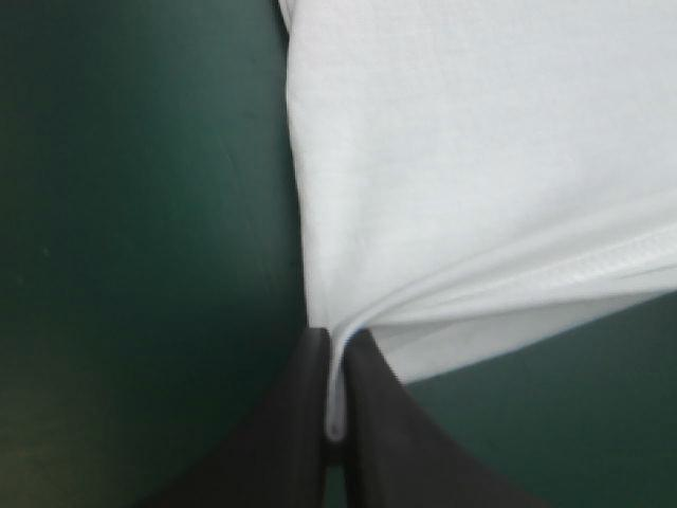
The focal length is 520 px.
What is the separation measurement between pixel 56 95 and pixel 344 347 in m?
0.150

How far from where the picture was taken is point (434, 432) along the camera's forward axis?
7.6 centimetres

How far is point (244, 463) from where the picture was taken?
0.222 ft

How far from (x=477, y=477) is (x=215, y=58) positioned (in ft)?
0.576

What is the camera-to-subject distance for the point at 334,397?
0.109 metres

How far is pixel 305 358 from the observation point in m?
0.099

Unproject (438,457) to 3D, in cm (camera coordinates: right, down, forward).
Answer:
(1.4, 3.0, 6.9)

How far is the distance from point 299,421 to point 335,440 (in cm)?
3.9

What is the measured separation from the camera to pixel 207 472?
6.6cm

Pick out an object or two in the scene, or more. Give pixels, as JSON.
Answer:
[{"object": "shirt", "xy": [477, 159]}]

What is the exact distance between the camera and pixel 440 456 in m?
0.069

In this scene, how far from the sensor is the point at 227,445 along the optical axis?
0.073 m

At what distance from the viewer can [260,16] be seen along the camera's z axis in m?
0.203

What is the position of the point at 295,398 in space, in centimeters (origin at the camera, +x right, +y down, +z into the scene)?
(-0.6, 2.8, 8.6)
